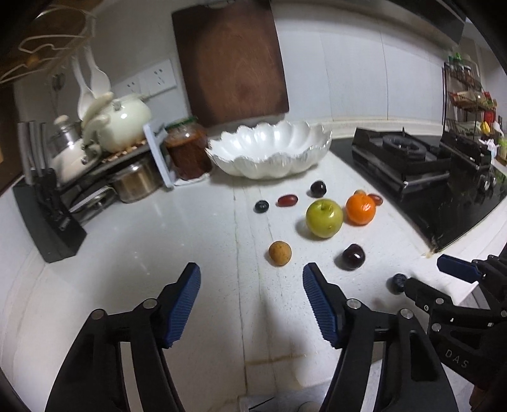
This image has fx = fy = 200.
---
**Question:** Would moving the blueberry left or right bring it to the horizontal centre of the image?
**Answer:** left

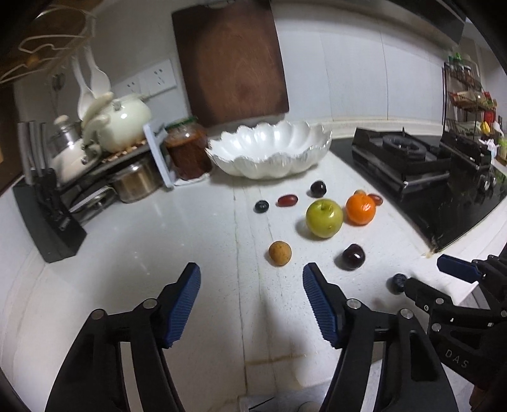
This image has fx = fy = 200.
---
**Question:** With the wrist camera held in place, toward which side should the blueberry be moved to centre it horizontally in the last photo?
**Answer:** left

